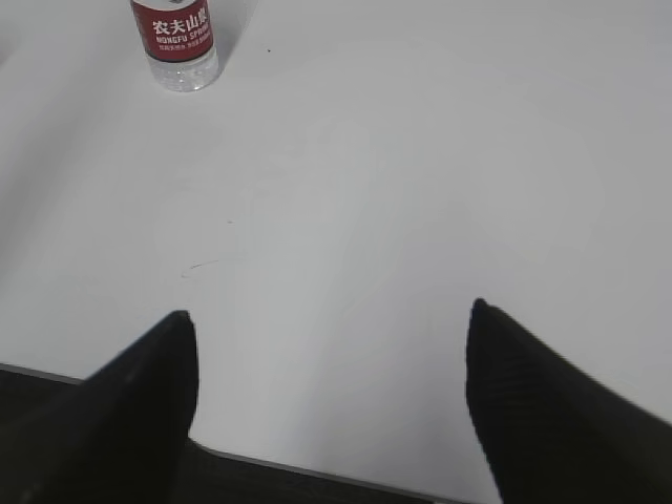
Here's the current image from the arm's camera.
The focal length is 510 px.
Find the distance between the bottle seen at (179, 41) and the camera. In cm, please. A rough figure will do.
46 centimetres.
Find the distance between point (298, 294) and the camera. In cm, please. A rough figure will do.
37 centimetres.
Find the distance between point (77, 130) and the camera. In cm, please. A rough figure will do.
47 centimetres.
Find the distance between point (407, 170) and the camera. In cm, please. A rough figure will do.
45 centimetres.
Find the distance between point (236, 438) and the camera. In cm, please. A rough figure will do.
32 centimetres.
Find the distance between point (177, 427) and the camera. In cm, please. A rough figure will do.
11 centimetres.
